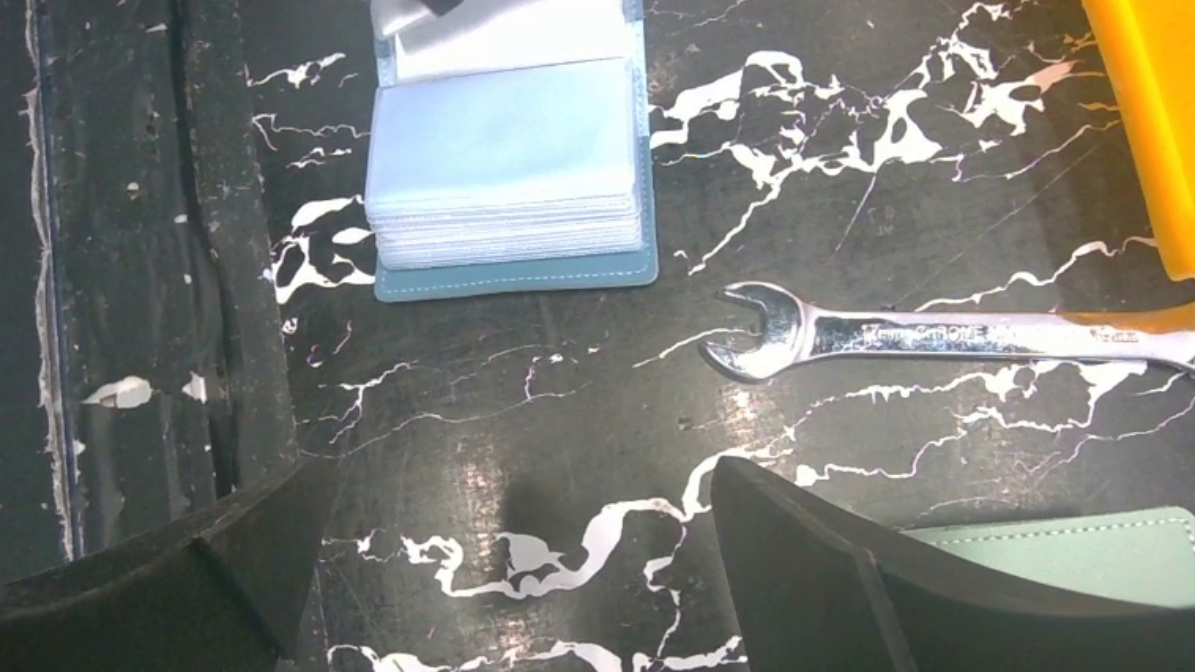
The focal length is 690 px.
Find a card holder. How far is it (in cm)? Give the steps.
Pixel: (500, 212)
Endpoints: (370, 152), (649, 135)
Size in the image = sqrt((649 - 370)**2 + (152 - 135)**2) = 280 px
True size ~ 10.0 cm
Depth = focal length * true size / size in the image = 690 * 10.0 / 280 = 24.6 cm
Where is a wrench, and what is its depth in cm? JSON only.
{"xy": [812, 333], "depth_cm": 23.0}
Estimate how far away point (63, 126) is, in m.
0.306
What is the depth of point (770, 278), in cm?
23.8
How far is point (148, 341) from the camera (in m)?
0.281
